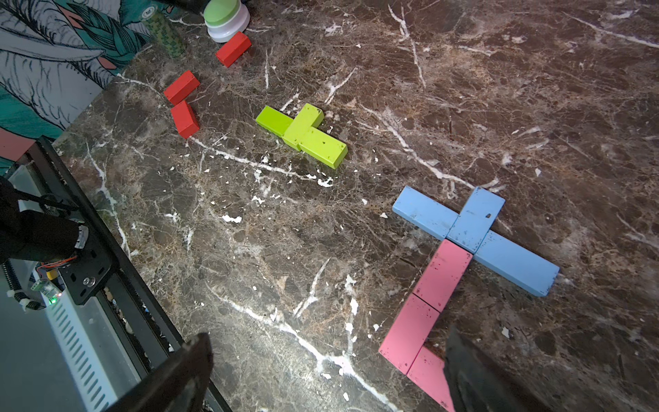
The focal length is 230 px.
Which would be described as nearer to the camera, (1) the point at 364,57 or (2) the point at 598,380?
(2) the point at 598,380

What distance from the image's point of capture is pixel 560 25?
0.289 m

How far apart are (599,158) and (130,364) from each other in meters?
0.568

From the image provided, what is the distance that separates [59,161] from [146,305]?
0.383 metres

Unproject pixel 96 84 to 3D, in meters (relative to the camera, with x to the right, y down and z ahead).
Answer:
(-0.521, -0.269, 0.523)

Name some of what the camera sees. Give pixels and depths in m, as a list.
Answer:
- black rail [111, 247]: 0.355 m

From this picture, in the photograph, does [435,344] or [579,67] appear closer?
[435,344]

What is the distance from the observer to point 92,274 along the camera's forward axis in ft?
1.097

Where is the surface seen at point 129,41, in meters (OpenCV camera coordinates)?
(-0.450, -0.364, 0.529)

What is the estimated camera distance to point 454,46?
1.040 feet

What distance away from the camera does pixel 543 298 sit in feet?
0.690

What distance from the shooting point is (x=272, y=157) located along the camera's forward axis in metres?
0.333

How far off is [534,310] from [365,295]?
0.152m

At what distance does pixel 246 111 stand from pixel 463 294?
37.8 cm

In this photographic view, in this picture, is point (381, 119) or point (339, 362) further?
point (381, 119)

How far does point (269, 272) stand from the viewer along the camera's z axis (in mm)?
280

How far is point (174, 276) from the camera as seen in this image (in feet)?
1.021

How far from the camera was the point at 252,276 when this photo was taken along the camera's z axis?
28.4cm
